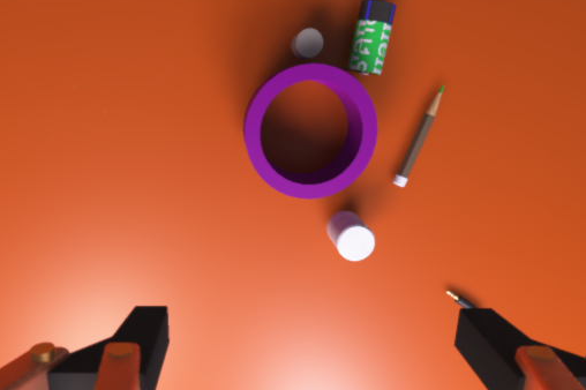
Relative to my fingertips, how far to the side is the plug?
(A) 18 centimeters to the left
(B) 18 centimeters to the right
(B)

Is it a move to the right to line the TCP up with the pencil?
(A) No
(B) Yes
(B)

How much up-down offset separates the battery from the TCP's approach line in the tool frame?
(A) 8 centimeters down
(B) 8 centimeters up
(B)

